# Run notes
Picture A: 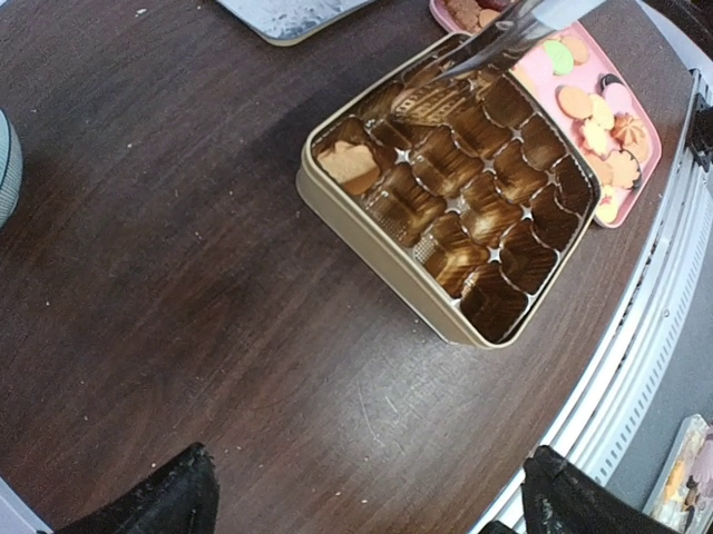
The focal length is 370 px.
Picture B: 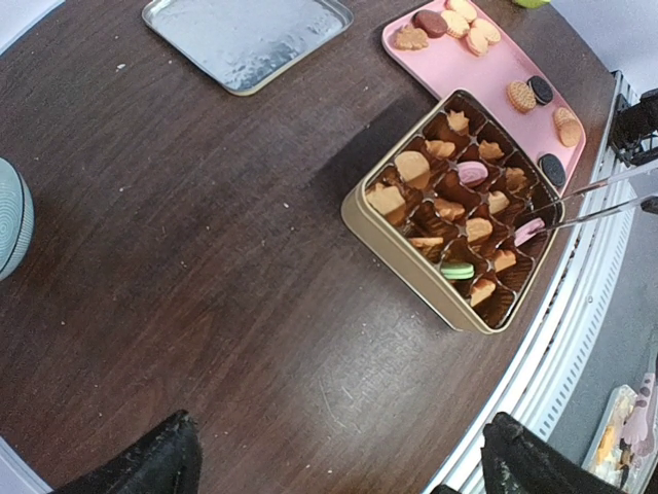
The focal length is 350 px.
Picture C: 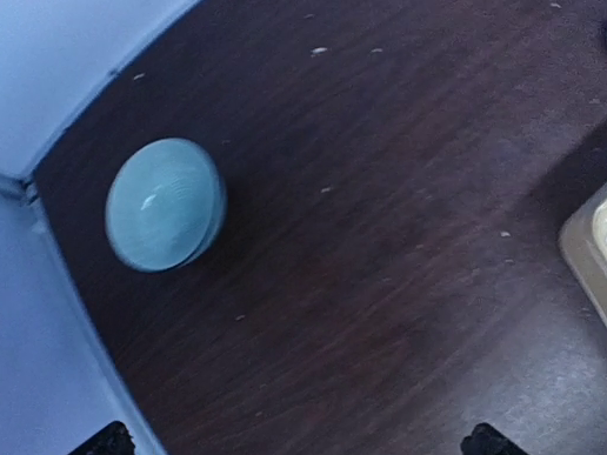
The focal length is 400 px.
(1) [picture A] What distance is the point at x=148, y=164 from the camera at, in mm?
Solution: 231
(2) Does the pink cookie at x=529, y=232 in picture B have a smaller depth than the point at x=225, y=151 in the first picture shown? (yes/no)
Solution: No
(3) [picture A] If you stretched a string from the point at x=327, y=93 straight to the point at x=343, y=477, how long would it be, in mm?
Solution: 293
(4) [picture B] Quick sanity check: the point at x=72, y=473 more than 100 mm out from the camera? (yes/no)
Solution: Yes
